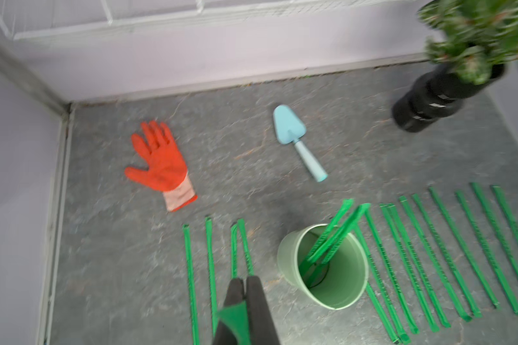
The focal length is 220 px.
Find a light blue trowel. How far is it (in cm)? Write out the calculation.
Location: (289, 125)
Edges: (273, 112), (325, 172)
Size in pixels = √((325 − 273)² + (172 − 112)²) = 79 px
Actual size ≈ 18.6 cm
Depth = focal length × actual size / size in pixels = 220 × 18.6 / 79 = 51.8 cm
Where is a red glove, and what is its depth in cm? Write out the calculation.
Location: (166, 176)
Edges: (139, 135), (175, 210)
Size in pixels = √((175 − 139)² + (210 − 135)²) = 83 px
Actual size ≈ 20.0 cm
Depth = focal length × actual size / size in pixels = 220 × 20.0 / 83 = 53.0 cm
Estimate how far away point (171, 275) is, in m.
0.453
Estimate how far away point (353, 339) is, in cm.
41.6
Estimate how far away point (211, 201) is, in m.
0.500
